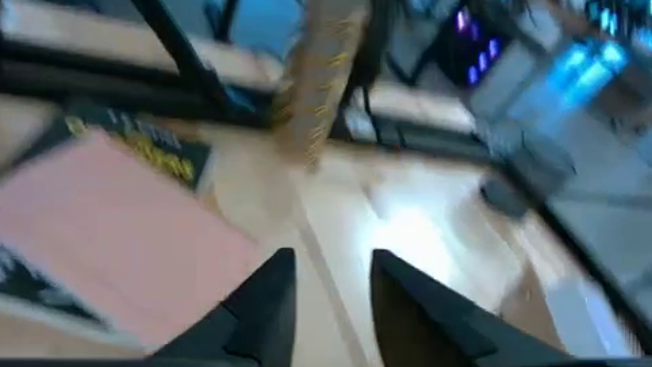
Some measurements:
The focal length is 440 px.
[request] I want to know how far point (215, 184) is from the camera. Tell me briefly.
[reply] Depth: 420mm.
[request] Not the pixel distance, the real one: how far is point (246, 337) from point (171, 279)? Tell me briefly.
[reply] approx 262mm
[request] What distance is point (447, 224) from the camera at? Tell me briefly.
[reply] That's 565mm.
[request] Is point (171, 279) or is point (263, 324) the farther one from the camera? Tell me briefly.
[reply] That would be point (171, 279).
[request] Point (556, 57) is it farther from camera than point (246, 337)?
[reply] Yes.
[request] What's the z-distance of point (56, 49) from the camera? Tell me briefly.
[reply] Roughly 425mm from the viewpoint.
